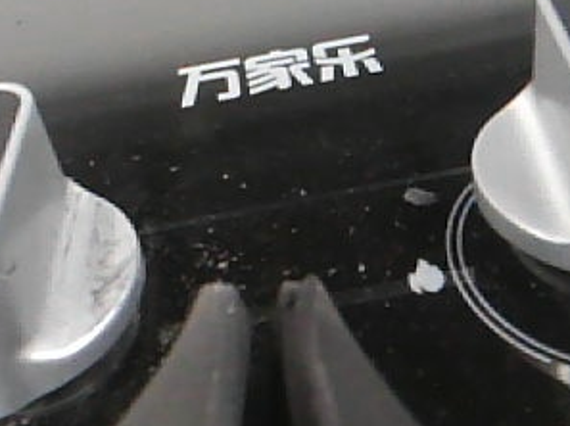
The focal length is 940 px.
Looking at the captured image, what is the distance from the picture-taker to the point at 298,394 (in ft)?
0.300

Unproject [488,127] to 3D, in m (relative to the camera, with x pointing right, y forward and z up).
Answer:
(0.035, 0.163, 0.015)

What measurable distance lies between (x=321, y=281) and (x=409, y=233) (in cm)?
2.0

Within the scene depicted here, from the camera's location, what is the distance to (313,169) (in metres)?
0.198

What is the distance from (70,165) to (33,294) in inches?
2.86

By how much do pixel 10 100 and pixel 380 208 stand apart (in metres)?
0.074

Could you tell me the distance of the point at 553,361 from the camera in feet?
0.516

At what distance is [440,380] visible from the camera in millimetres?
158

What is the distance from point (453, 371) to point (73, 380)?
61mm

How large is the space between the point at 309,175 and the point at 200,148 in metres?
0.027

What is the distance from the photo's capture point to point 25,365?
0.141m

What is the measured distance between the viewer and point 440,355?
0.161 m

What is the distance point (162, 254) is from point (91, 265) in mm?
31

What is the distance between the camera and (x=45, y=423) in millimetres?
162

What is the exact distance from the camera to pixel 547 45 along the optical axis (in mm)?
151

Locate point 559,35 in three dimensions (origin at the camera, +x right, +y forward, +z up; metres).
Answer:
(0.043, 0.148, 0.028)

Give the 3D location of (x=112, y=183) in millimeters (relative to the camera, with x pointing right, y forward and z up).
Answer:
(-37, 204, 6)

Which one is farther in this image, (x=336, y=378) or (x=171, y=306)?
(x=171, y=306)

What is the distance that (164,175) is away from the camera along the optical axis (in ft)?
0.669

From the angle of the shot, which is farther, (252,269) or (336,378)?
(252,269)
